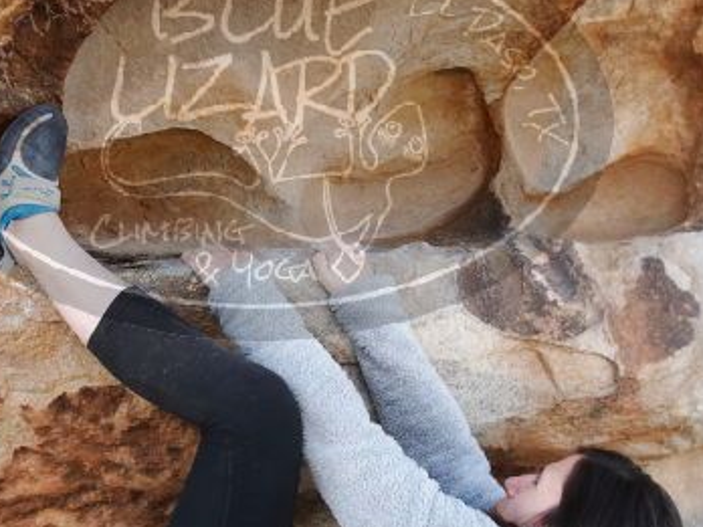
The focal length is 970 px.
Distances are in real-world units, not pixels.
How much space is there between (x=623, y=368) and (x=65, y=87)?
0.97 m

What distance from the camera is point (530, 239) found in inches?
65.1

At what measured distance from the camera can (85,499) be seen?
4.65ft

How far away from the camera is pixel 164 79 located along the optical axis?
140 cm

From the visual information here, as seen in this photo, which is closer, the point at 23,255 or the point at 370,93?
the point at 23,255

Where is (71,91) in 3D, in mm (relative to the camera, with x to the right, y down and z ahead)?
(-403, -246, 1381)

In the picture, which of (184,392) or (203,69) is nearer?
(184,392)

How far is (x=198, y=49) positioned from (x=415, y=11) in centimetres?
32

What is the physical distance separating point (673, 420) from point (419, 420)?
52 cm

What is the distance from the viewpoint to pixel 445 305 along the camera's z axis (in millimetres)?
1525

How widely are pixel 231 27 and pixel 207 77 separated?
0.08 metres

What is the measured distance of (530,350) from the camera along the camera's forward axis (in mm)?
1566

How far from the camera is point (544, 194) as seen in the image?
5.51 feet

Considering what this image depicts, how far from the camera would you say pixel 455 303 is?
5.02 feet

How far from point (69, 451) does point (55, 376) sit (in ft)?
0.41

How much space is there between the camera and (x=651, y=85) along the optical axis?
1714 millimetres

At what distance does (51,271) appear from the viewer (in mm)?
1237

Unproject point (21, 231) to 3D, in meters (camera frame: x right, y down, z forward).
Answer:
(-0.43, -0.04, 1.23)

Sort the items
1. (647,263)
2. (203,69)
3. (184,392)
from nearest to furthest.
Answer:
1. (184,392)
2. (203,69)
3. (647,263)

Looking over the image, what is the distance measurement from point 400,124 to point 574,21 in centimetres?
30

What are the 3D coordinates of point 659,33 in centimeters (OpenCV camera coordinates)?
(49, -36, 164)

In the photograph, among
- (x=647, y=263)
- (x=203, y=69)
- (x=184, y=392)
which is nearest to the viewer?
(x=184, y=392)
